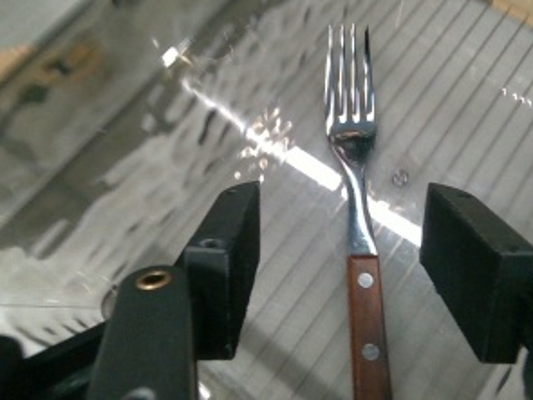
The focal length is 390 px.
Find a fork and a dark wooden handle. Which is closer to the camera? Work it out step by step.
Fork: pixel (349, 96), depth ≈ 19.5 cm
Dark wooden handle: pixel (365, 295), depth ≈ 15.4 cm
Depths: 15.4 < 19.5
Answer: dark wooden handle
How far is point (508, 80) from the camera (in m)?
0.20
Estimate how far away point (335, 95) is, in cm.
19.5
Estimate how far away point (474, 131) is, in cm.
18.8
